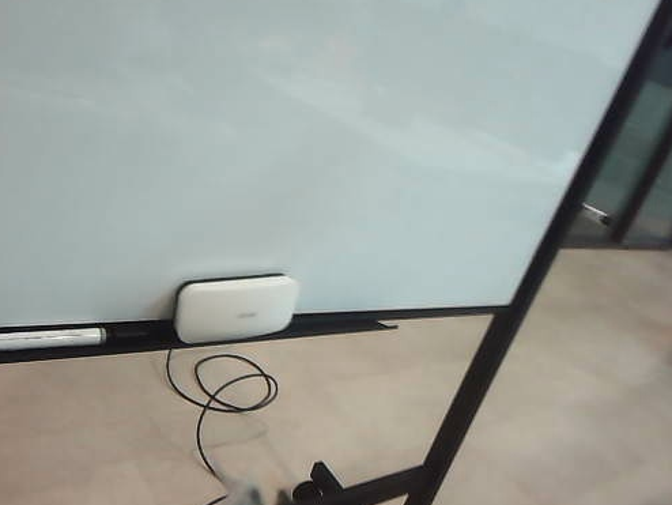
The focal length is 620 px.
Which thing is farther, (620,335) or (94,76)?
(620,335)

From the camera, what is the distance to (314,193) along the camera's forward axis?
63.0 centimetres

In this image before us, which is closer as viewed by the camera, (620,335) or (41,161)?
(41,161)

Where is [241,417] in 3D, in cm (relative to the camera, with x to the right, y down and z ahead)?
(-24.3, 42.3, 157.2)

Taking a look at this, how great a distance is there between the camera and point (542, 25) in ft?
2.31

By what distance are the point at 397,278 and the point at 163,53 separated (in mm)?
406

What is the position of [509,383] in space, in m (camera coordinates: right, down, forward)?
(0.617, 0.466, 2.206)

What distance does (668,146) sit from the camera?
3897mm

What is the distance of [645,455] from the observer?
2.03 metres

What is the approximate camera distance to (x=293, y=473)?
1.45 meters

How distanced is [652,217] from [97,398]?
3881 mm

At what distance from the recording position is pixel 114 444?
135.4 cm

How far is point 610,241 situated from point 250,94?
4114 mm

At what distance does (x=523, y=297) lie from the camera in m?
0.95

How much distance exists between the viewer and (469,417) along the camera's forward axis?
3.448ft

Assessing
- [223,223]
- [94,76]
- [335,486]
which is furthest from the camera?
[335,486]

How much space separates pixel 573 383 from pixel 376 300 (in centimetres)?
186.1
